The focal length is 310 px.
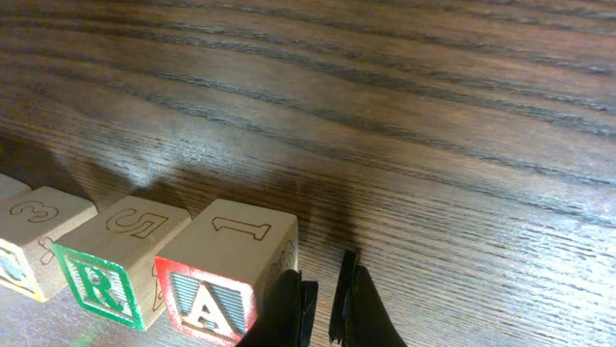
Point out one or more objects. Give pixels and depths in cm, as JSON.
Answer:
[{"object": "block", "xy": [220, 272], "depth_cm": 8.0}]

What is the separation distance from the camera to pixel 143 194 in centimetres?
11.9

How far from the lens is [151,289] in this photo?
10.0 centimetres

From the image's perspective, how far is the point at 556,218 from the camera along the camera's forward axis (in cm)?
7.4

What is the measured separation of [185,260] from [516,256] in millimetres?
88

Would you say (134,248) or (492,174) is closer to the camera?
(492,174)

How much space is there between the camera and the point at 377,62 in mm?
73

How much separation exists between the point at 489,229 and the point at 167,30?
0.102 metres

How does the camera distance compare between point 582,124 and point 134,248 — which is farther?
point 134,248

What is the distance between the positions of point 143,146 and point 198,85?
0.035m

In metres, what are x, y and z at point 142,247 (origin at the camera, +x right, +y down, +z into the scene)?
(-0.051, 0.023, 0.097)

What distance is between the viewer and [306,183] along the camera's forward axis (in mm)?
93

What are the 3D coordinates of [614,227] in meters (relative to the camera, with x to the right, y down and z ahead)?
(0.071, 0.013, 0.071)

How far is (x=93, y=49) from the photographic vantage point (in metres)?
0.098

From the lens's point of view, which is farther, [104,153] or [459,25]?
[104,153]

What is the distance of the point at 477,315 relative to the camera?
0.093 meters

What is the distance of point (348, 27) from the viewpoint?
2.81 inches

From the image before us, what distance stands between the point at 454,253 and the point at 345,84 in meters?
0.056
